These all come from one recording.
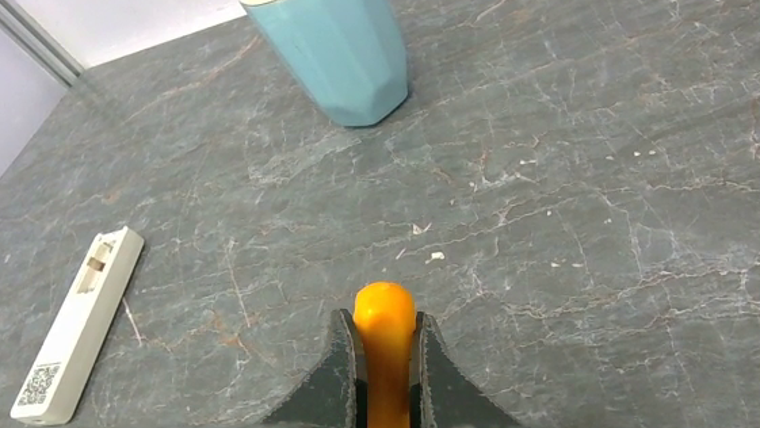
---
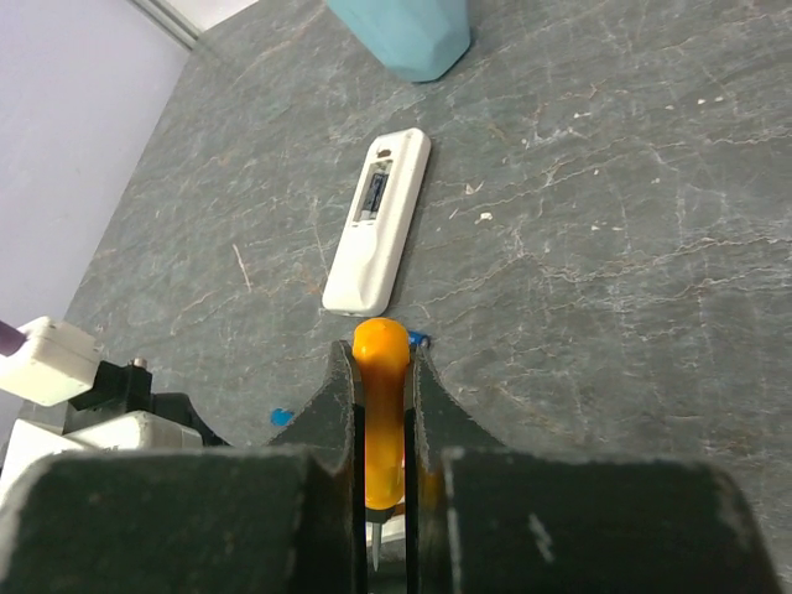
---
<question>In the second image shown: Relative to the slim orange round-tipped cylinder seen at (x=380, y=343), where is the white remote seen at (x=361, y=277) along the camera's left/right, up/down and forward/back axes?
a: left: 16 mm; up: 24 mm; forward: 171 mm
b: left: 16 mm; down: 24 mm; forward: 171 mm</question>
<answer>a: left: 16 mm; up: 24 mm; forward: 171 mm</answer>
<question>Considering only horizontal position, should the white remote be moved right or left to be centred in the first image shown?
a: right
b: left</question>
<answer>a: right</answer>
